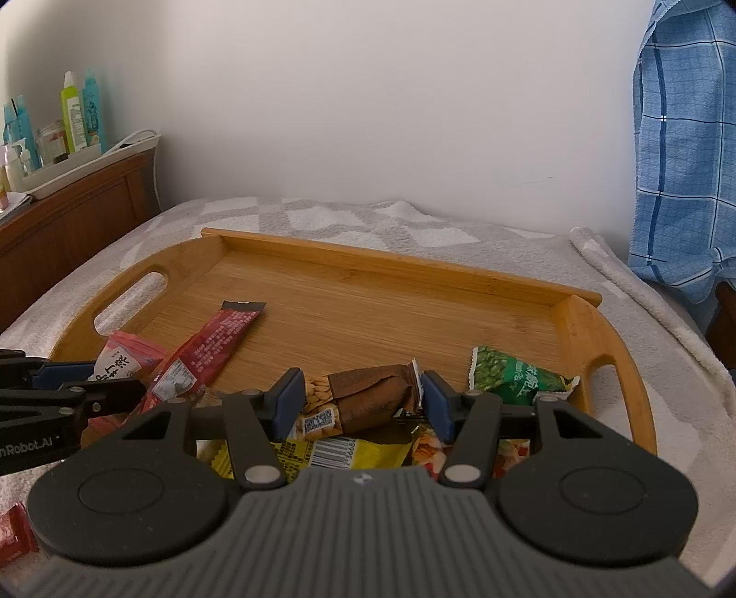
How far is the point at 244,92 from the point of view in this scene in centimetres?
47.1

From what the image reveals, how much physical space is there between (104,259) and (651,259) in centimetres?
76.5

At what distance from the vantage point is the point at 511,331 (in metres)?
0.227

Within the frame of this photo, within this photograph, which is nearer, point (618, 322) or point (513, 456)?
point (513, 456)

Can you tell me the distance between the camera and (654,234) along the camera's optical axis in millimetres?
352

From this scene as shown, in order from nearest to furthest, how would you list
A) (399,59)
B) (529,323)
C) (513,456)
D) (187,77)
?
(513,456) < (529,323) < (399,59) < (187,77)

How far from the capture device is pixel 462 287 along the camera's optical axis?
0.265 meters

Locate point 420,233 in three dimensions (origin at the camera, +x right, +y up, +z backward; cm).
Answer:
(6.5, 7.0, -39.4)

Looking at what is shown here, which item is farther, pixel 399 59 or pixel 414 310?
pixel 399 59

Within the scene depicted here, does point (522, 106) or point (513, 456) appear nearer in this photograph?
point (513, 456)

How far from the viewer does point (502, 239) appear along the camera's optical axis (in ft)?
1.318

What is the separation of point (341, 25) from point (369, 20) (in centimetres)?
4.2

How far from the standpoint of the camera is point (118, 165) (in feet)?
1.458

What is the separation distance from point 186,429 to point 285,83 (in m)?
0.528

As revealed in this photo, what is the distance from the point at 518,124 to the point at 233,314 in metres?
0.426

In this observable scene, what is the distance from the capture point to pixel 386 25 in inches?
14.47

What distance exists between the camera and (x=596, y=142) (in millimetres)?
365

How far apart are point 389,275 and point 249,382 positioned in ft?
0.468

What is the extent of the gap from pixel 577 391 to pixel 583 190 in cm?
37.3

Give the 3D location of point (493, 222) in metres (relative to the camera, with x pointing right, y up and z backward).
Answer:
(0.195, 0.106, -0.487)

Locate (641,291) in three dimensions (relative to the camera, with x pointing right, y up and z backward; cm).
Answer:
(30.4, 0.2, -28.6)

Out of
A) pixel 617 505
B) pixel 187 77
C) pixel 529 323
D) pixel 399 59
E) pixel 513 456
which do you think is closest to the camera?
pixel 617 505

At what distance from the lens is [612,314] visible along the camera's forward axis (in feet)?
0.865
